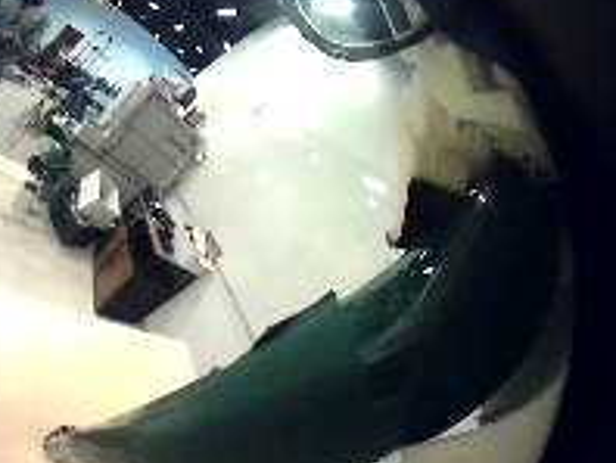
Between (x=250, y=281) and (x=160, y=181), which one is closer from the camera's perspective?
(x=250, y=281)

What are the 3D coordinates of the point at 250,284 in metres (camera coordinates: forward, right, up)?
(1.425, -0.336, -0.321)

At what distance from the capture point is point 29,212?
946mm

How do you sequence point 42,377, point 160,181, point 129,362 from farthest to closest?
point 160,181 > point 129,362 > point 42,377

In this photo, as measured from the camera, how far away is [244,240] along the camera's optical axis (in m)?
1.593

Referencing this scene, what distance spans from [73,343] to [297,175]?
1658 millimetres

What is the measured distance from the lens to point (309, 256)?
1448 mm

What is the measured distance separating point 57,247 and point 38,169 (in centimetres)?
66.0

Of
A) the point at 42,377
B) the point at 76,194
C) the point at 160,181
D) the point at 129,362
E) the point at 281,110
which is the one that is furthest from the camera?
the point at 281,110

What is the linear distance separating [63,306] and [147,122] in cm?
161.8

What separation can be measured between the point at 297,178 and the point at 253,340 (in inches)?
43.77

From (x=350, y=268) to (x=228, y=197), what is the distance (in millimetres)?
1044

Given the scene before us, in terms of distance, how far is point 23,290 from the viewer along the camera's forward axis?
593mm

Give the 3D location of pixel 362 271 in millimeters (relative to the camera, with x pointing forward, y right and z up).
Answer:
(1347, 294, -197)

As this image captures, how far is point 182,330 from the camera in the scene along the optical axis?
1318 mm

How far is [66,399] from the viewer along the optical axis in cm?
20.6

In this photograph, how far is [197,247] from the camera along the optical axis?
1.362 metres

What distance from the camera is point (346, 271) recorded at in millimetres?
1360

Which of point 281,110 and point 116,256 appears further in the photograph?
point 281,110

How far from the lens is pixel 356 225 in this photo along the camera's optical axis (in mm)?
1485

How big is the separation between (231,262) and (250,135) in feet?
3.994

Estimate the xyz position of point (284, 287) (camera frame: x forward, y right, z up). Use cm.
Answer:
(138.0, -12.2, -31.5)

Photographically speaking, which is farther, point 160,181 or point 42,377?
point 160,181
